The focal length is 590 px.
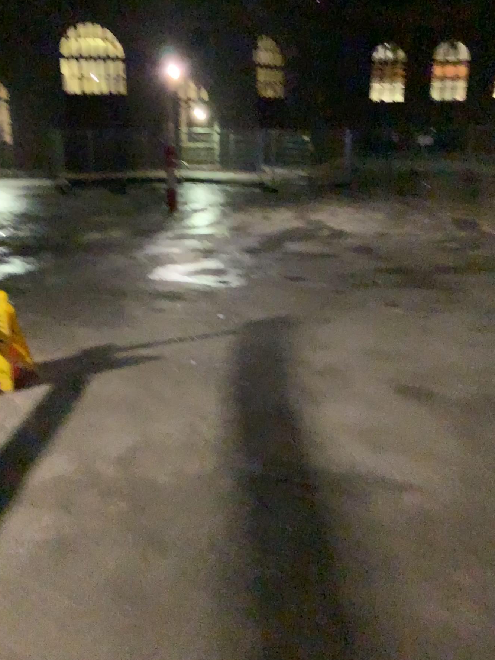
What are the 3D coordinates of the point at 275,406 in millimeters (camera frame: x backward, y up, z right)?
(-3632, -469, 173)

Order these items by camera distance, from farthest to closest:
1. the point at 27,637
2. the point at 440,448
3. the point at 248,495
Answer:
1. the point at 440,448
2. the point at 248,495
3. the point at 27,637

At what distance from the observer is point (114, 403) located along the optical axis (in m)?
3.69

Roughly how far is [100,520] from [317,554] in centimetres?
96

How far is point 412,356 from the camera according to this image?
14.4 ft

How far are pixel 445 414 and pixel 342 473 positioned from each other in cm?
91

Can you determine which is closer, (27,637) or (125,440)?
(27,637)

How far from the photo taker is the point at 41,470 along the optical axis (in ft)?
9.84

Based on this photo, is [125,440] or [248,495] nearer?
[248,495]

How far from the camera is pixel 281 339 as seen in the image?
4.81m

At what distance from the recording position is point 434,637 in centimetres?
203

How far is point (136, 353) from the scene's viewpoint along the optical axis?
4.48 metres

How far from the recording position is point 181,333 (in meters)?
4.93

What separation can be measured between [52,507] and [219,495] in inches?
30.2

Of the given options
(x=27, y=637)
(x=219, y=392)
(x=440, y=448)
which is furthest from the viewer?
(x=219, y=392)

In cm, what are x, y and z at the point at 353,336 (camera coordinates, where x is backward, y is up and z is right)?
(-487, -6, 87)

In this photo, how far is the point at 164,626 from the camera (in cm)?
208

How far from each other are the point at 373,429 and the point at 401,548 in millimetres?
977

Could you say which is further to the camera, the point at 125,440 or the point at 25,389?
the point at 25,389

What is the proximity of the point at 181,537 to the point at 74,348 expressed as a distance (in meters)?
2.45

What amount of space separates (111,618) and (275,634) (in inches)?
23.0

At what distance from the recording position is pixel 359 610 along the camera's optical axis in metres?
2.14

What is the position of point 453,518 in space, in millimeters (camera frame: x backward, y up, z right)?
(-2621, -826, 907)
